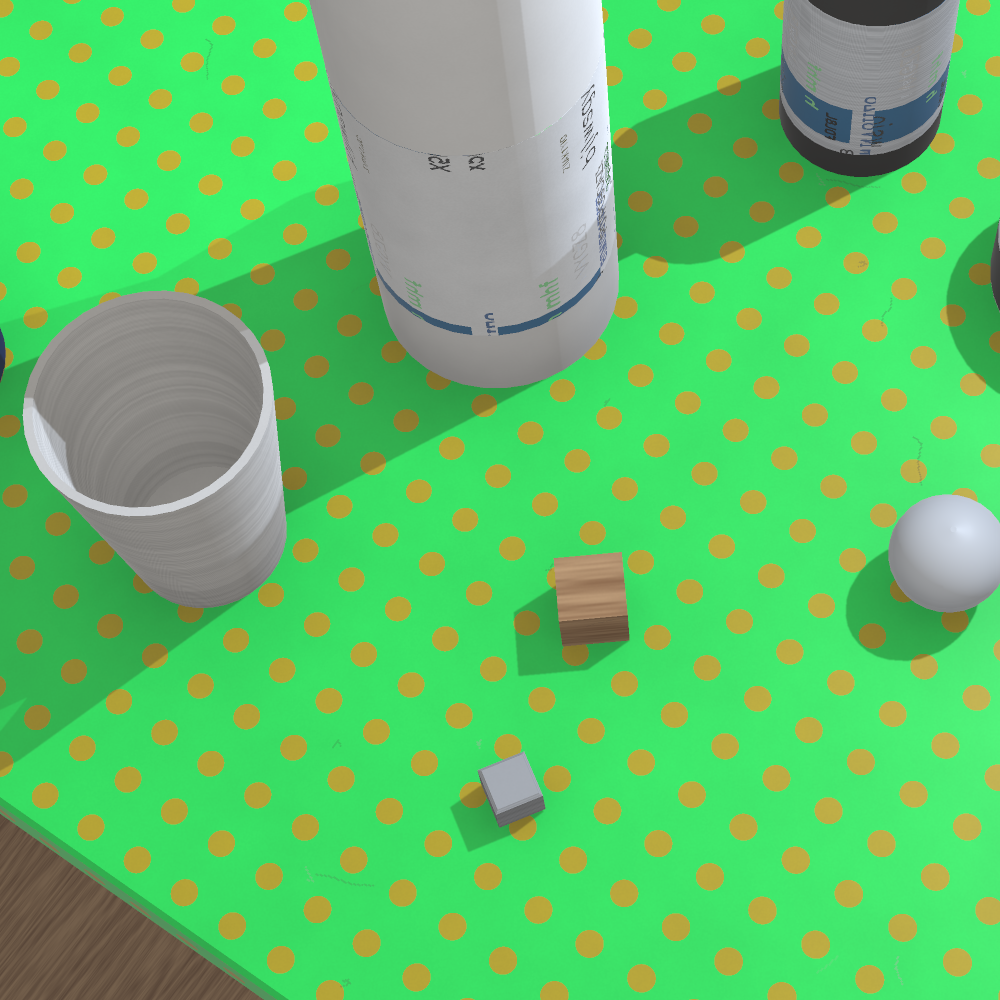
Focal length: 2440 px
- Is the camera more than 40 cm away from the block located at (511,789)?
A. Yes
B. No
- A.
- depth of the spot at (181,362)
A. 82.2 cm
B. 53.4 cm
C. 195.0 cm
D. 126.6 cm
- A.
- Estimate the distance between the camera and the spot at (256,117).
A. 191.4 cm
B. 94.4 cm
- B.
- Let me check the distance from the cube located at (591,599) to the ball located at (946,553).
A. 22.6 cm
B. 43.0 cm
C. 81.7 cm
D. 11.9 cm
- D.
